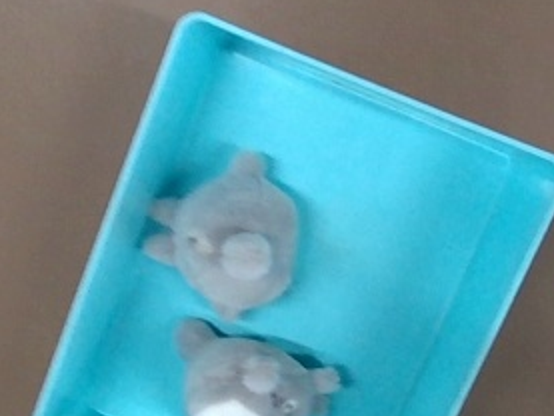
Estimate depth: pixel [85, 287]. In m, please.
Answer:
0.482
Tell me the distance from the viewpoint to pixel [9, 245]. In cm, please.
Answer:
58.7
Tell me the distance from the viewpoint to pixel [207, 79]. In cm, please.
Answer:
54.8
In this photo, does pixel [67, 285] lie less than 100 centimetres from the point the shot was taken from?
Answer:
yes
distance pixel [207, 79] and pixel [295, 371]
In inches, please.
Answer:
8.4
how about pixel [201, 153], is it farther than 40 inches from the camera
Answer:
no
